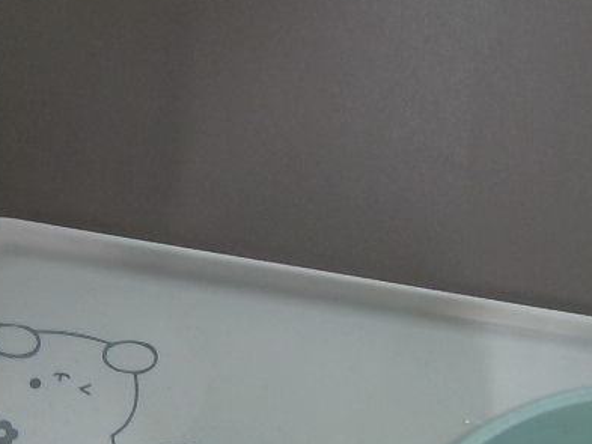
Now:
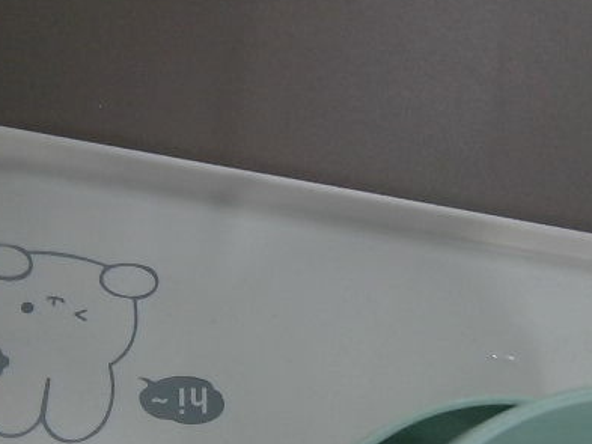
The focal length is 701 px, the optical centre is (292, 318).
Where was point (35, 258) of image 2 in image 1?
[42, 337]
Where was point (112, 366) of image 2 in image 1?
[114, 436]
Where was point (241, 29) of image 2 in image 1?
[234, 122]
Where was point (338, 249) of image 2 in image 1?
[322, 325]
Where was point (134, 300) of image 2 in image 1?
[135, 374]
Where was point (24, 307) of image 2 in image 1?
[33, 383]
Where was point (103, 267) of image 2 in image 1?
[106, 344]
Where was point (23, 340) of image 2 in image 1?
[31, 414]
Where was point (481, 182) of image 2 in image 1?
[453, 262]
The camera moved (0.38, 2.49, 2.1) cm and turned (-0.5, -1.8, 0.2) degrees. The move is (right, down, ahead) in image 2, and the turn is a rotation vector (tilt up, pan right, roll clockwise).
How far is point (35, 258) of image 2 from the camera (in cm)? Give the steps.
Match in image 1: (42, 337)
Lens distortion: small
Corrected for the turn = (42, 337) rotated by (0.5, 1.8, -0.2) degrees = (67, 332)
Parallax in y = 332 - 258 = 74 px
Pixels from centre = 332 - 318 = 14 px
Depth = (focal length * move down - pixels from centre * move ahead) / parallax = (701 * 2.49 - 14 * 2.1) / 74 = (1745.49 - 29.4) / 74 = 1716.09 / 74 = 23.2 cm
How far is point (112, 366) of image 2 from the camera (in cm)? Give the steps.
Match in image 1: (114, 436)
Lens distortion: small
Corrected for the turn = (114, 436) rotated by (0.5, 1.8, -0.2) degrees = (138, 429)
Parallax in y = 429 - 366 = 63 px
Pixels from centre = 429 - 318 = 111 px
Depth = (focal length * move down - pixels from centre * move ahead) / parallax = (701 * 2.49 - 111 * 2.1) / 63 = (1745.49 - 233.1) / 63 = 1512.39 / 63 = 24.0 cm
